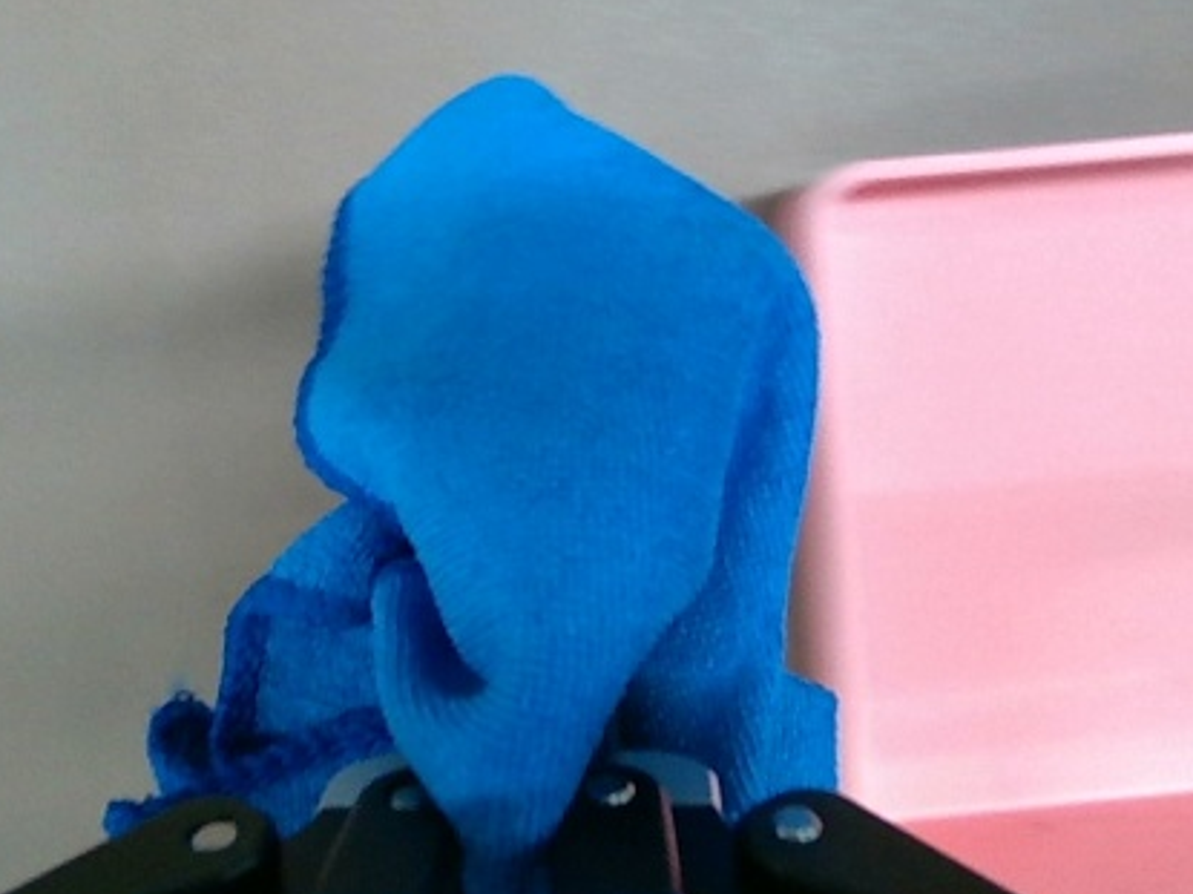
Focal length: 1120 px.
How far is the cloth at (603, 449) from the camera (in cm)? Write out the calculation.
Physical span ≈ 8.6 cm
Endpoints: (458, 830), (703, 191)
Span in pixels = √((703 - 458)² + (830 - 191)²) = 684 px
Distance = focal length × physical span / span in pixels = 1120 × 8.6 / 684 = 14.1 cm
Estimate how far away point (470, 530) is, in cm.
12.9
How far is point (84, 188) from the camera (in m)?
0.348
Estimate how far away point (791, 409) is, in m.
0.147
